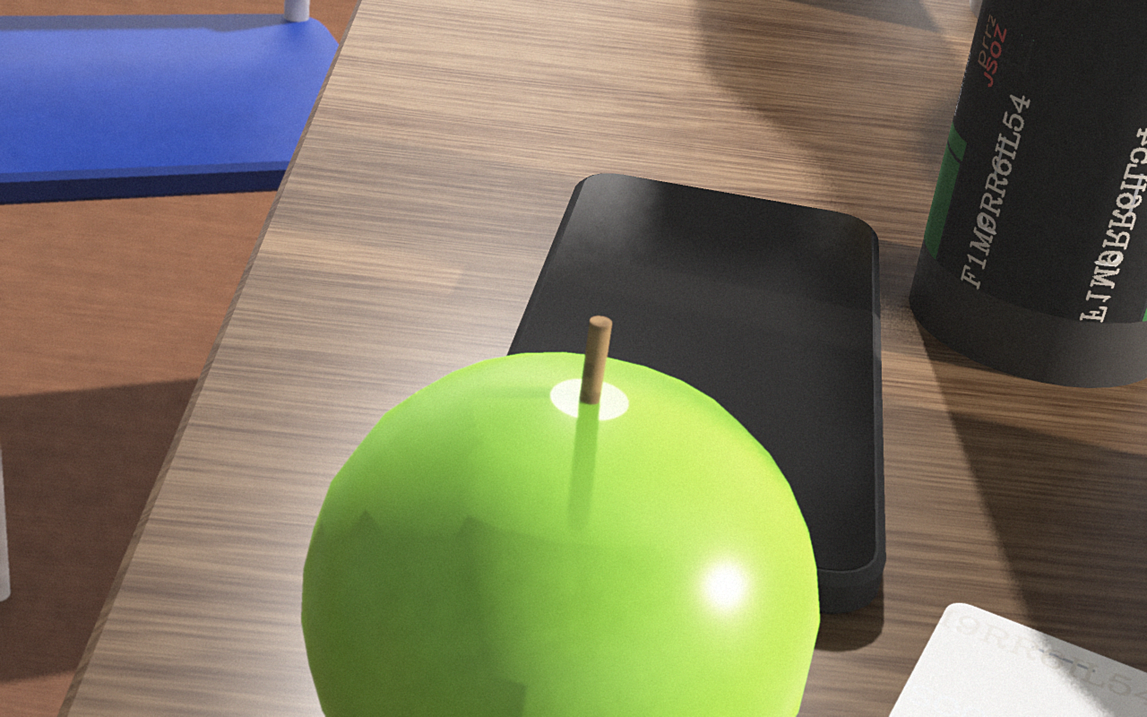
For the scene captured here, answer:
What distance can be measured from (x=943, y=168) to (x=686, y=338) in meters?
0.071

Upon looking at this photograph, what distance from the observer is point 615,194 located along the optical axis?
362 millimetres

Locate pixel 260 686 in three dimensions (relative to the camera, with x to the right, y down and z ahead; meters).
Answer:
(-0.043, 0.045, 0.222)

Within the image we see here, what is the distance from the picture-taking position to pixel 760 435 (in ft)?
0.915

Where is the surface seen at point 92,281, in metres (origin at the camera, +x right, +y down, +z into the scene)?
(-0.651, -0.104, 2.188)

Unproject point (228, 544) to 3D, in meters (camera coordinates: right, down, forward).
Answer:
(-0.053, 0.029, 0.248)

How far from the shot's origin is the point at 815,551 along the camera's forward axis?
0.823 ft

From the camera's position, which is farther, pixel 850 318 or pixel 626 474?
pixel 850 318

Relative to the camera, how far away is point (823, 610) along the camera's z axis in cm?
24.9

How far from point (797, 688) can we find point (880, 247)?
0.203 m

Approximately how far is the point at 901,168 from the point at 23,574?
140.6 cm

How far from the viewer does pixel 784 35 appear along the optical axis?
0.506m

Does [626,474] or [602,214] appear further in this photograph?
[602,214]

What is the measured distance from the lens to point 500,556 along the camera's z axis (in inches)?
6.70

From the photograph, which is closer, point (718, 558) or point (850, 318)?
point (718, 558)

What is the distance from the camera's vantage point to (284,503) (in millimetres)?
259

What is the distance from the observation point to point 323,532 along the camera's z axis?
187 millimetres

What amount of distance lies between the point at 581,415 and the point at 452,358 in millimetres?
126

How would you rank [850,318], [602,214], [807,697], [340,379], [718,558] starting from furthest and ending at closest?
[602,214]
[850,318]
[340,379]
[807,697]
[718,558]

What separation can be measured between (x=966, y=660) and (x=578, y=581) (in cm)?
9.8

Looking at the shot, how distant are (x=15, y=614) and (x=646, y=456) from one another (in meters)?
1.533

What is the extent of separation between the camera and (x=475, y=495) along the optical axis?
0.174m

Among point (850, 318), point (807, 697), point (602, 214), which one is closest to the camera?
point (807, 697)
